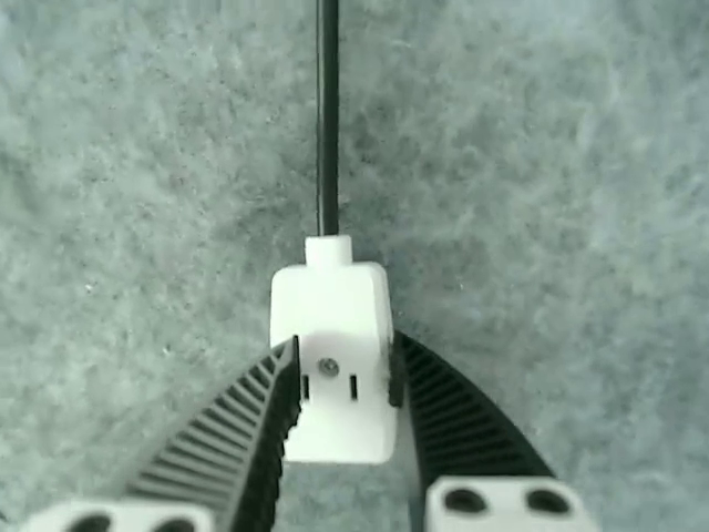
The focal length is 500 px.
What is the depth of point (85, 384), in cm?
13.2
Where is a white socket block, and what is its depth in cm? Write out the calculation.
Location: (328, 299)
Opposite edges: (327, 237), (336, 462)
Size in the image = √((336 − 327)² + (462 − 237)²) = 225 px
Actual size ≈ 5.1 cm
Distance = focal length × actual size ÷ size in the image = 500 × 5.1 ÷ 225 = 11.3 cm
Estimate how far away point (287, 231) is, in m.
0.128
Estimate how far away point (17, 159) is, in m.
0.124
